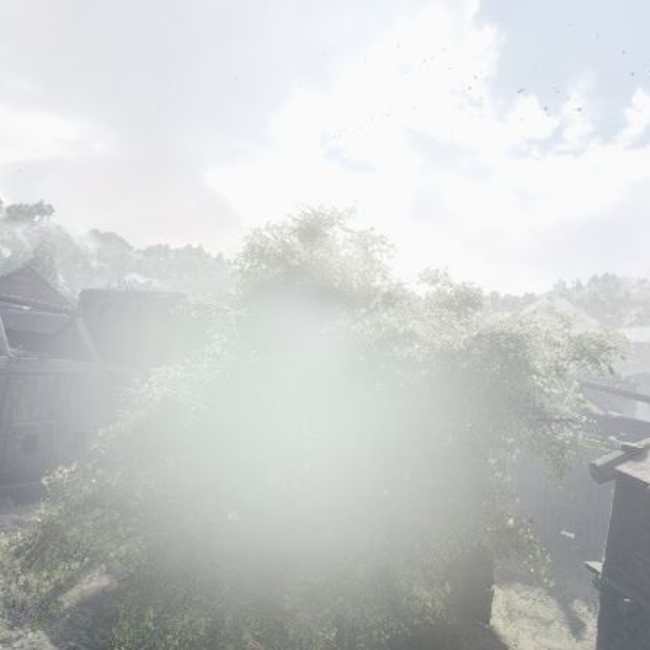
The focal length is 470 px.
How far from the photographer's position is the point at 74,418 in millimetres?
25995

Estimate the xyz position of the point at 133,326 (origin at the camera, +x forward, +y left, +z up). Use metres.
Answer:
(30.75, 12.56, 0.01)

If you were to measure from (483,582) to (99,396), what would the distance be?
21533 millimetres

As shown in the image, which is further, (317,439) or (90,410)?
(90,410)

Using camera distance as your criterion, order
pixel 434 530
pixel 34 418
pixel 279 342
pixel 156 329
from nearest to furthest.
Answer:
pixel 434 530 < pixel 279 342 < pixel 34 418 < pixel 156 329

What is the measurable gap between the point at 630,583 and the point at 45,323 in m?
44.8

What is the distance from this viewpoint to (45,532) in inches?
268

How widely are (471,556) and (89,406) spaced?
21.0m

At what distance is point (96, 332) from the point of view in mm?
32917

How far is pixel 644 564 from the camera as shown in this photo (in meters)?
11.3

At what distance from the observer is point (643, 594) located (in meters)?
11.2

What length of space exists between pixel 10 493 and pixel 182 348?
514 inches

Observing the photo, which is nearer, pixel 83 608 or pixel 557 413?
pixel 557 413

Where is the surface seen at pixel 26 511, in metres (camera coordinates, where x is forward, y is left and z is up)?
(19.73, 12.13, -7.49)

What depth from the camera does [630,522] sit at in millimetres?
11857

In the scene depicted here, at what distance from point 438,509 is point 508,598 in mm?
14093

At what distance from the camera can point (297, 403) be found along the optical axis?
20.6 ft

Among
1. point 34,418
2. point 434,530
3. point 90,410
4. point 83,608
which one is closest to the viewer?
point 434,530

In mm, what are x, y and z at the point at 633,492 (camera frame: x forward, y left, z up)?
(11872, -7725, -4142)

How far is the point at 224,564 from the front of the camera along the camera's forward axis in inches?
272

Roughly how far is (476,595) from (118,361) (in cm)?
2462

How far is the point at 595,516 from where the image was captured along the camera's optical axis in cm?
2402

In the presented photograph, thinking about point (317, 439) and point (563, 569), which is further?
point (563, 569)
